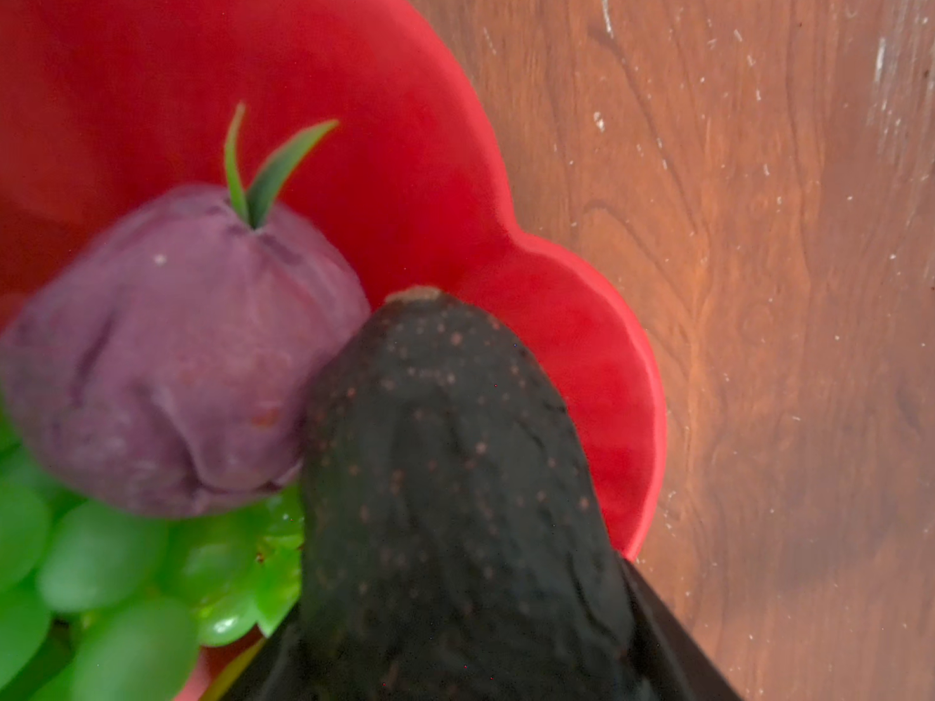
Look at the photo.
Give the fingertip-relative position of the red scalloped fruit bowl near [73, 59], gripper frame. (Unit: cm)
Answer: Left by 7.7 cm, up by 9.4 cm, forward by 3.5 cm
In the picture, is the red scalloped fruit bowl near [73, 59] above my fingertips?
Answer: Yes
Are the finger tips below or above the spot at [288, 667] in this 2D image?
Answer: Above
